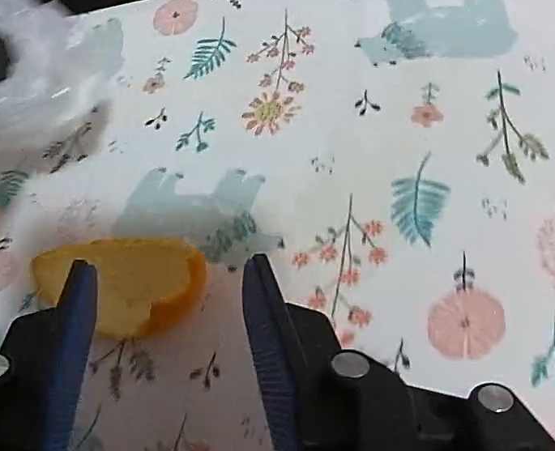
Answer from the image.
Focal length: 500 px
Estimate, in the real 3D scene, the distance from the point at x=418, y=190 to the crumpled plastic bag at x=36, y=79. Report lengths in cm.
About 13.0 cm apart.
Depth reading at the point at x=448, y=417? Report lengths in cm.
Maybe 8.1 cm.
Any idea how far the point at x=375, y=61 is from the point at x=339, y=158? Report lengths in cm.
It comes to 4.5 cm.
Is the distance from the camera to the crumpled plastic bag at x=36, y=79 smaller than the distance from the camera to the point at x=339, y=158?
yes
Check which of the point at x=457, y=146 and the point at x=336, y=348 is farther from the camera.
The point at x=457, y=146.
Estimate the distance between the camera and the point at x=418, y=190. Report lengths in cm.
The camera is 15.8 cm from the point at x=418, y=190.
